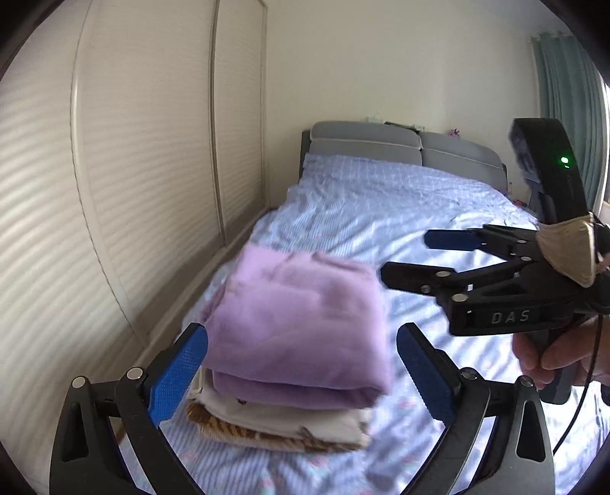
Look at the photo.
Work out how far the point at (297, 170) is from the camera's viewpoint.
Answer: 2.061 m.
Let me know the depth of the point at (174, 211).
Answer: 0.988 m.
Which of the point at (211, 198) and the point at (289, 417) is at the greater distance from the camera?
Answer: The point at (211, 198).
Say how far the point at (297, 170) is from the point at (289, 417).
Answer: 2.117 m.
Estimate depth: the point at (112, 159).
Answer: 0.563 m.
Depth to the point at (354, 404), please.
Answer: 0.165 m.
